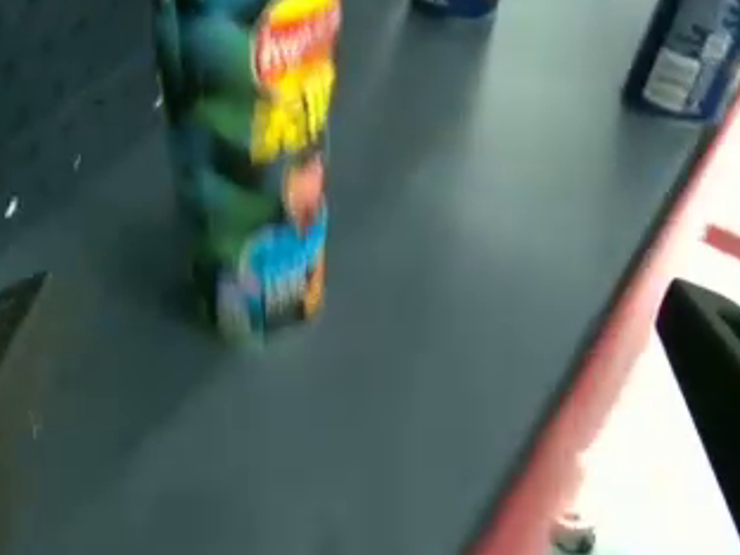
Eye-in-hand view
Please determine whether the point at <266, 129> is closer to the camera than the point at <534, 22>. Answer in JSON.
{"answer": true}
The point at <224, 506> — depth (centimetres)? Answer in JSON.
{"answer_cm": 31.5}
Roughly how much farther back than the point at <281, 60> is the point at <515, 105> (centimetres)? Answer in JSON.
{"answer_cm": 26.0}
